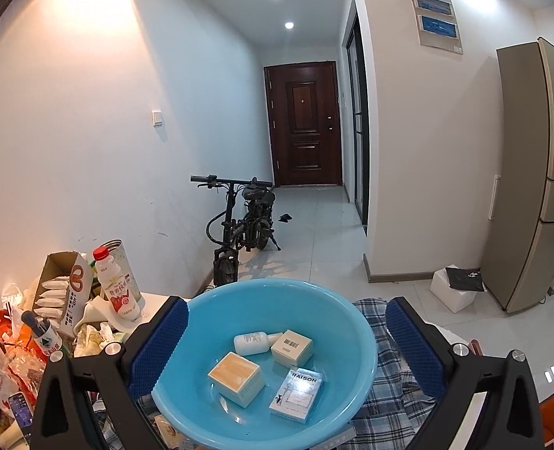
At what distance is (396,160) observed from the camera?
1.250m

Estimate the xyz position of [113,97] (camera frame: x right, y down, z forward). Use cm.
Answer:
(-78.2, -60.4, 81.2)

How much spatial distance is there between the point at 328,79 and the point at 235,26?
5.687ft

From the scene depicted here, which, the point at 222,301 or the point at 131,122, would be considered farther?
the point at 131,122

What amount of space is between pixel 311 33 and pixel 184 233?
9.965 ft

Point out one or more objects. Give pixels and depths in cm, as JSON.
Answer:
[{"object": "white bottle", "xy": [252, 342], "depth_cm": 37.7}, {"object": "beige box", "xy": [291, 348], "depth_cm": 34.8}, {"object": "basin", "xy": [357, 327], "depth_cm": 28.7}, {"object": "bicycle", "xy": [244, 227], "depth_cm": 170.2}, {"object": "blue-white carton", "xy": [296, 394], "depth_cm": 28.1}, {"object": "tan-topped box", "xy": [238, 377], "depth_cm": 28.6}]

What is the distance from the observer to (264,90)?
11.231ft

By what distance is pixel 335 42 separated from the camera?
9.105 ft

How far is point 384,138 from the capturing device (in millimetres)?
1216

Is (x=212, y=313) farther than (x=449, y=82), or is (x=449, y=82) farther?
(x=449, y=82)

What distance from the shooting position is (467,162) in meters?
1.126

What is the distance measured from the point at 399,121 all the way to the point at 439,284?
1.076 metres

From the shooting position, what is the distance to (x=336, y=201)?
3280 millimetres

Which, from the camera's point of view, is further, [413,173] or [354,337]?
[413,173]

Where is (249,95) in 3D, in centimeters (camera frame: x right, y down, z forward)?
(-36.8, -164.8, 270.2)

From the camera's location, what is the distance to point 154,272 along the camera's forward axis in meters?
1.194

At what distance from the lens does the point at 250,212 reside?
1.862m

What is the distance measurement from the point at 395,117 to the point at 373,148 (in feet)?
0.867
